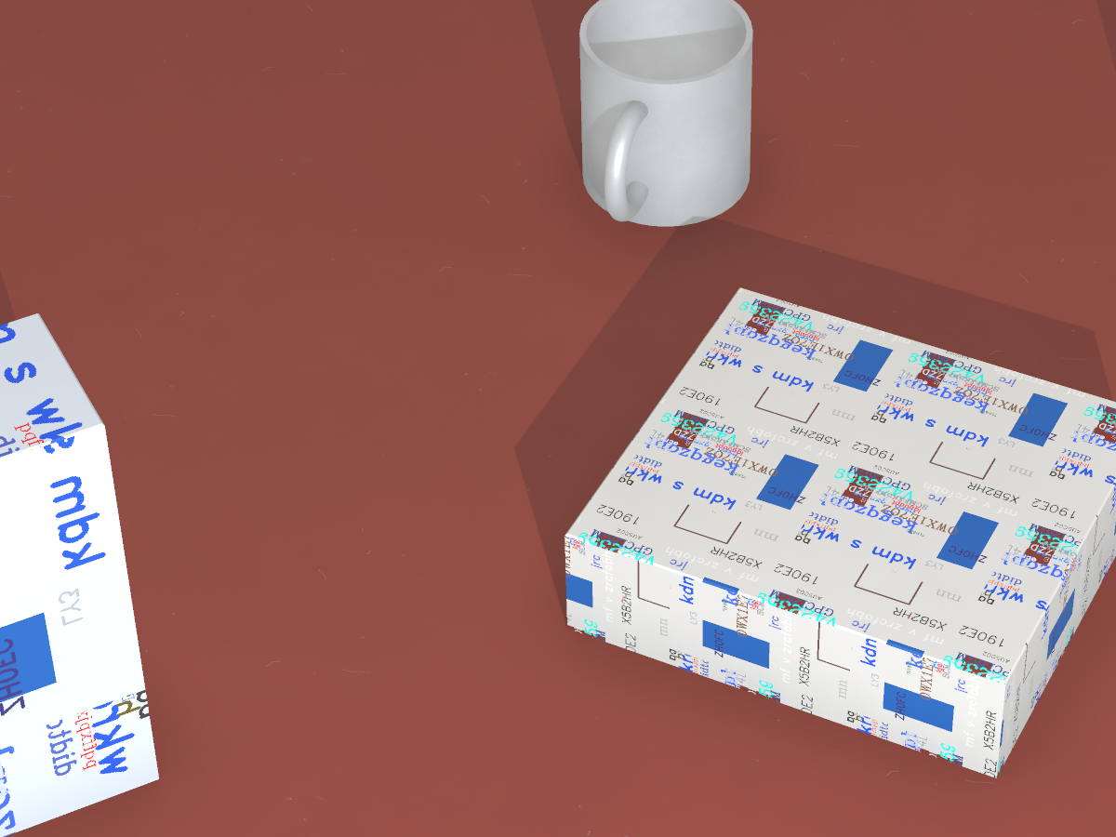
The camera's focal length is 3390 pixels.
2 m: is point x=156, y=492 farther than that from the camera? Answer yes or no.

no

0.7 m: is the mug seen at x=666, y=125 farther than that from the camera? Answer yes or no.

yes

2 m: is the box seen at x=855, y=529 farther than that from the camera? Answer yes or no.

no

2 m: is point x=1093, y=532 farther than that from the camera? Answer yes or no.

no

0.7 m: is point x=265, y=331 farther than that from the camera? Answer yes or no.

yes

